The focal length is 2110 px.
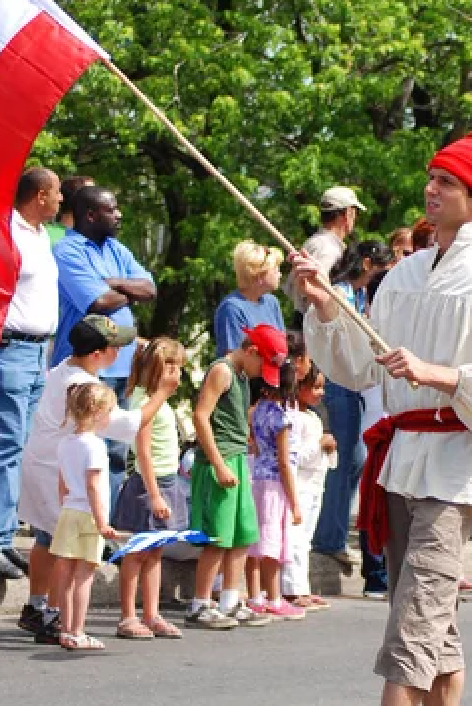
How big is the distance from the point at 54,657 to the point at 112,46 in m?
15.1

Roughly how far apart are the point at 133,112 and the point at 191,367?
310 centimetres

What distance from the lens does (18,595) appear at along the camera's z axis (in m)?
10.8

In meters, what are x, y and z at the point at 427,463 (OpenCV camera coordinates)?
(0.59, 0.34, 6.50)

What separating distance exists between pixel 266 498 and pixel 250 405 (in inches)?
21.0

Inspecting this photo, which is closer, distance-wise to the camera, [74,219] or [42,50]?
[42,50]

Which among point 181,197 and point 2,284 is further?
point 181,197

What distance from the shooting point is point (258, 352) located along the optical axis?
1090 centimetres

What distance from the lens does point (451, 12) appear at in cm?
2479

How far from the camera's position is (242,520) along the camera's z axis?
10.7 m

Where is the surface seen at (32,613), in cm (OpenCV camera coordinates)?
(-97, 125, 1010)

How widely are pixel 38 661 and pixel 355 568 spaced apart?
12.2 feet

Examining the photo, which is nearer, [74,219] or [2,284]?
[2,284]

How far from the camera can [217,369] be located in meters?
10.7

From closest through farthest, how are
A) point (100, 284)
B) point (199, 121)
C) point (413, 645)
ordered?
point (413, 645) → point (100, 284) → point (199, 121)

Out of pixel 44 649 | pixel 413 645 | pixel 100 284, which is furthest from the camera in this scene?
pixel 100 284

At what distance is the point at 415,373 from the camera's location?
20.3 feet

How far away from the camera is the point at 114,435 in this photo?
1032 cm

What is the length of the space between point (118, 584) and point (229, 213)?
13.9 meters

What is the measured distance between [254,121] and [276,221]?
1.99 meters

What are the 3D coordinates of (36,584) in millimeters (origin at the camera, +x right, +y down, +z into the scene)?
(-962, 1115, 10198)

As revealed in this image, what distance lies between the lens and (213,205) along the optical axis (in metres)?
25.9

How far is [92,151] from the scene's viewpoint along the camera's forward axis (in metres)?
27.4
